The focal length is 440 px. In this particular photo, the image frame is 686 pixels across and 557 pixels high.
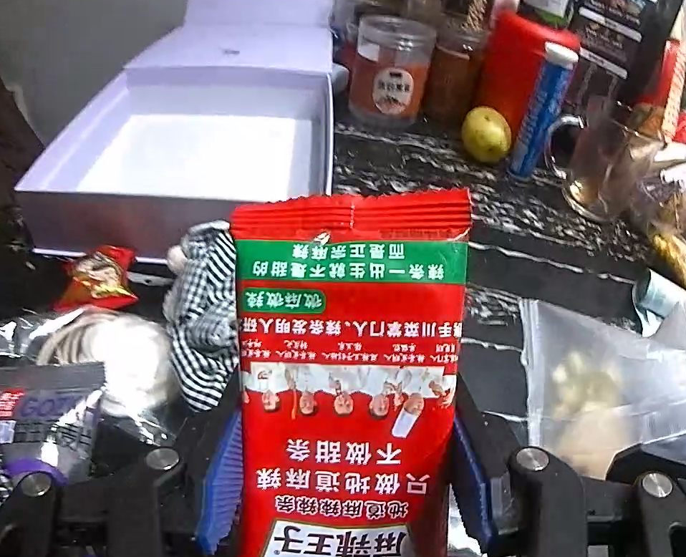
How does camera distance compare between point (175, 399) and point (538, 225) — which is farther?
point (538, 225)

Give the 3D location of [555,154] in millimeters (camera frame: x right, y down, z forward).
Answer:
(222, -128, 409)

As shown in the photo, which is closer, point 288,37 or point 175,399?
point 175,399

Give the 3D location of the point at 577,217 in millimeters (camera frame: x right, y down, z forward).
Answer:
(239, -60, 399)

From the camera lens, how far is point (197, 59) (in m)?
0.405

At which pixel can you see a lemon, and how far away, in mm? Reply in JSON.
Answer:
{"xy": [484, 133], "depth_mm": 409}

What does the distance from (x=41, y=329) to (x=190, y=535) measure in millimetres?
181

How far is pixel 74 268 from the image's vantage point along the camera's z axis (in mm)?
233

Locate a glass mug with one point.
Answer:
(594, 170)

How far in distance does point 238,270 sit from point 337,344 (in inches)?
1.14

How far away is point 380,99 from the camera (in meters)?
0.443

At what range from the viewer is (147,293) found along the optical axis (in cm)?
26.8

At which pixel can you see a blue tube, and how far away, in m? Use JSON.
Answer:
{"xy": [540, 109], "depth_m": 0.373}

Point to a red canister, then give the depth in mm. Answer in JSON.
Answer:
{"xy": [524, 69], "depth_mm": 391}

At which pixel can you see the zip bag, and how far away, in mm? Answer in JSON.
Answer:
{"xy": [608, 384], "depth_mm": 107}

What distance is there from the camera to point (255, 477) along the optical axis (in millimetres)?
96

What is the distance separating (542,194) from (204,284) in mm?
359

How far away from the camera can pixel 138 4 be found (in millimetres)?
574

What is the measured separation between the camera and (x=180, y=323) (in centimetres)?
20.3

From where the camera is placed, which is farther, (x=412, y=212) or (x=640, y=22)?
(x=640, y=22)

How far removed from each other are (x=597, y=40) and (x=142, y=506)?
56.5cm

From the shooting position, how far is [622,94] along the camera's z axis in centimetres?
39.4

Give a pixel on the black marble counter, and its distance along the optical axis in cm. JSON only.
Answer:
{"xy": [417, 149], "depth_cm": 44.0}
